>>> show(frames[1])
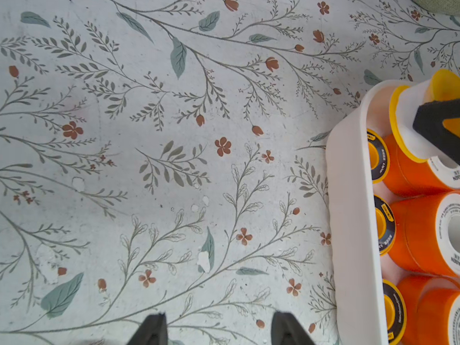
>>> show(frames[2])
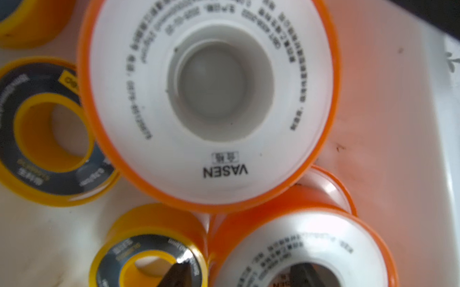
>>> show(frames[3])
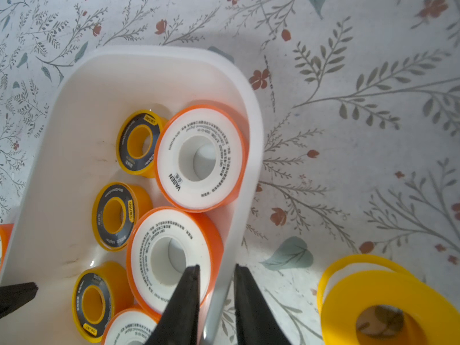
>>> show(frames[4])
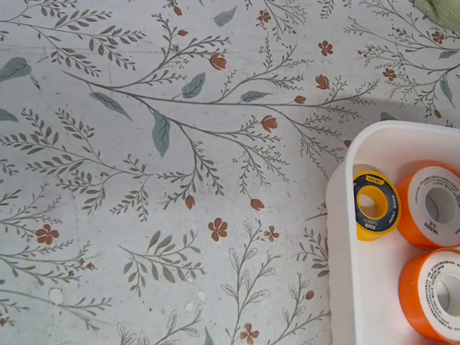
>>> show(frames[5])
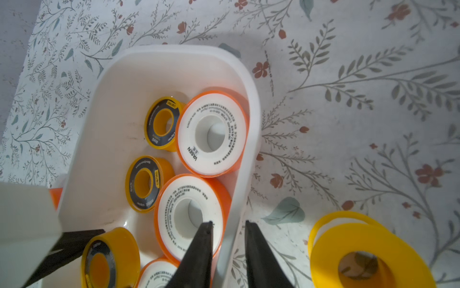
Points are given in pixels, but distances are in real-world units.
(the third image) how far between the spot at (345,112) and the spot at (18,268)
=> 26.0 centimeters
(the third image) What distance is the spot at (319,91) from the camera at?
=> 14.3 centimeters
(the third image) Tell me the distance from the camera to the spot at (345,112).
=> 13.6 centimeters
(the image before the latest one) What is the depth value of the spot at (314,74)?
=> 35.2 centimeters
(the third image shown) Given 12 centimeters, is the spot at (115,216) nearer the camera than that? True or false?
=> false
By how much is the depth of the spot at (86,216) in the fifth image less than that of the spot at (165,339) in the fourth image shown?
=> 10.3 centimeters
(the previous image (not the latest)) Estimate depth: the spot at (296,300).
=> 28.5 centimeters
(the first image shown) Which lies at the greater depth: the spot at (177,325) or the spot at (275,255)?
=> the spot at (275,255)
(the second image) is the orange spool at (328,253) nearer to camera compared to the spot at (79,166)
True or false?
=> true
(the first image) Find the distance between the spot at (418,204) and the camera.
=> 23.8 centimeters
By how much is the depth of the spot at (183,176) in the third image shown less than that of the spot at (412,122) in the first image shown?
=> 3.7 centimeters
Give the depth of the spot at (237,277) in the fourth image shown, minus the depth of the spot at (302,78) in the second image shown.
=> 21.8 centimeters
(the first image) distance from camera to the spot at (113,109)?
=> 22.2 centimeters
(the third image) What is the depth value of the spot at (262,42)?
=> 16.0 centimeters
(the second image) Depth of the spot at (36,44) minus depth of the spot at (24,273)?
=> -2.7 centimeters
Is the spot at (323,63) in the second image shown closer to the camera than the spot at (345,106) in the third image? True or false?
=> true
